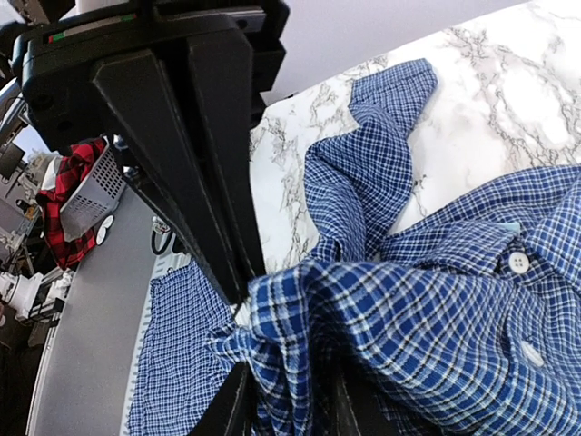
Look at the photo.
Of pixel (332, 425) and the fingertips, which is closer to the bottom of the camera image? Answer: pixel (332, 425)
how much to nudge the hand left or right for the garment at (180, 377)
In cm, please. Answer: 10.1 left
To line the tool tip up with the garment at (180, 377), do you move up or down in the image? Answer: down
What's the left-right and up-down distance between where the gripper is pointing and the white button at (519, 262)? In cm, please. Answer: 12.2 right, 0.9 up
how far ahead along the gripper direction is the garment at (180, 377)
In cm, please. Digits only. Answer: 11.1
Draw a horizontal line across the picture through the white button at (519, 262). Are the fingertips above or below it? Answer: below
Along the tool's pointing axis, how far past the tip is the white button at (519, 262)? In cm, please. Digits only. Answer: 4.4
